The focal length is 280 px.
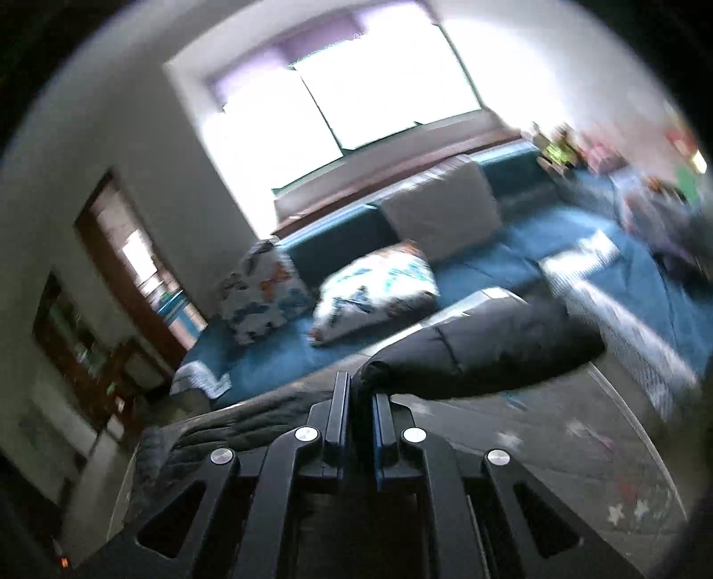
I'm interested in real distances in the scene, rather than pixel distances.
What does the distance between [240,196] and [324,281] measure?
82.1cm

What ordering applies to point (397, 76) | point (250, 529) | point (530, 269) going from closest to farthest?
point (250, 529), point (530, 269), point (397, 76)

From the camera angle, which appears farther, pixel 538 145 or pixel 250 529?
pixel 538 145

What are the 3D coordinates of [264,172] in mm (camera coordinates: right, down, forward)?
(-797, -1206, 2120)

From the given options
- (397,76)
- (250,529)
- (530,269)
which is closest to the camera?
(250,529)

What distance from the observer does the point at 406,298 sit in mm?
1076

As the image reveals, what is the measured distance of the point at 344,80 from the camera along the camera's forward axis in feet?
5.64

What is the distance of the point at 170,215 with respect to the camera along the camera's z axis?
5.000 ft

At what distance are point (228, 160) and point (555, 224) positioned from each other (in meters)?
2.10

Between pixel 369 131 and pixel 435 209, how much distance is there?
116.9 centimetres

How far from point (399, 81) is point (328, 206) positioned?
1.36 metres

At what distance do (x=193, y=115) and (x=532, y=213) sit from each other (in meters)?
2.20

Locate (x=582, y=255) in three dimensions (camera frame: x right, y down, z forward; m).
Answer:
(0.909, -0.214, 0.808)

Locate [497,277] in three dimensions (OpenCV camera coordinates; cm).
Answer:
(60.3, -13.4, 104.8)

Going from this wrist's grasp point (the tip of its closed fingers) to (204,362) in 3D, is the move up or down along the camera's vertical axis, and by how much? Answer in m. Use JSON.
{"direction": "down", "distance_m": 0.250}

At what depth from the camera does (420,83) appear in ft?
5.62

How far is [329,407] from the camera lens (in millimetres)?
92

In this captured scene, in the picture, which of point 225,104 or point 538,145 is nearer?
point 538,145

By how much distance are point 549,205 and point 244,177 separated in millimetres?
2110

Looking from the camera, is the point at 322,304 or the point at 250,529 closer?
the point at 250,529

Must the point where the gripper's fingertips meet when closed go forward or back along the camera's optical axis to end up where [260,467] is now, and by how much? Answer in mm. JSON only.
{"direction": "back", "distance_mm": 66}

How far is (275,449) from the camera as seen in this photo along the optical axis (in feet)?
0.22

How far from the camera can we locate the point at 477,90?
1654mm

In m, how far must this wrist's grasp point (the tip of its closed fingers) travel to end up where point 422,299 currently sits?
0.97

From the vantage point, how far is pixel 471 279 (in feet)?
3.68

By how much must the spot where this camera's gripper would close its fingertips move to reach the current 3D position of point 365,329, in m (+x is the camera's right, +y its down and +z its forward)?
(0.042, 0.050, 1.029)

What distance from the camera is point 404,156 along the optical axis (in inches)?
75.41
